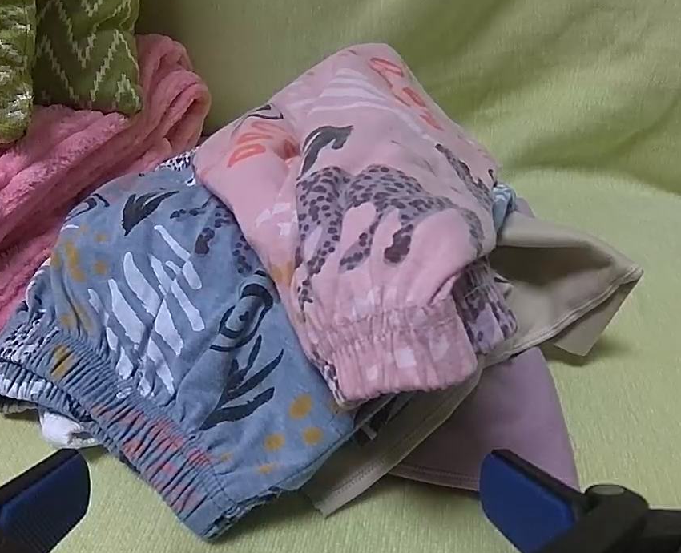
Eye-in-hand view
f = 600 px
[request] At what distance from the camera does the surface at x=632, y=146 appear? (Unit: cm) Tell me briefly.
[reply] Estimated at 52.9 centimeters.
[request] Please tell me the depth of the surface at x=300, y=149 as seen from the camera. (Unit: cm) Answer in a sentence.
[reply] It's 22.2 centimeters away.
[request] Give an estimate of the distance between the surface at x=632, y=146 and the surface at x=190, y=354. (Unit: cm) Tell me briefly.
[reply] About 49.0 centimeters, straight-line.
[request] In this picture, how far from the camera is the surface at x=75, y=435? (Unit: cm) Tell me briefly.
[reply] Depth: 21.0 centimeters.
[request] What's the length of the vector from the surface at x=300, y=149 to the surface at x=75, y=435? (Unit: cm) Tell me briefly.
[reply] Close to 14.0 centimeters.
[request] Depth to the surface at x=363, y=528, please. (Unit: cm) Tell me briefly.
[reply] 21.3 centimeters or so.
